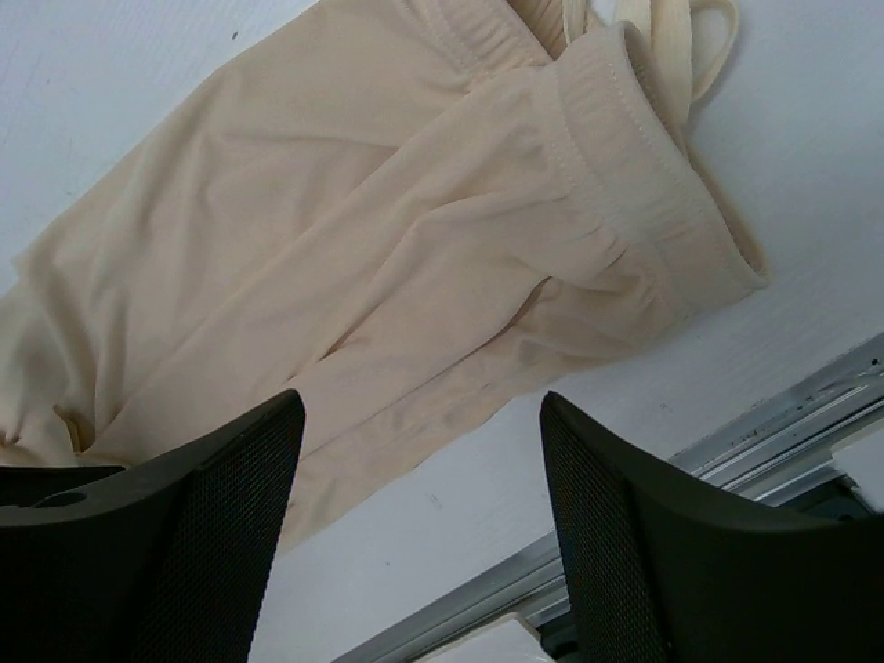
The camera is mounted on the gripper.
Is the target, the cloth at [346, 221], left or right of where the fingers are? left
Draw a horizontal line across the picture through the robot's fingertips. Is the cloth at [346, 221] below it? no
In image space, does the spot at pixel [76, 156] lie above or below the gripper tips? above
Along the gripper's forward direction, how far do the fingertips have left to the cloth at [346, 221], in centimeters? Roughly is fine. 13
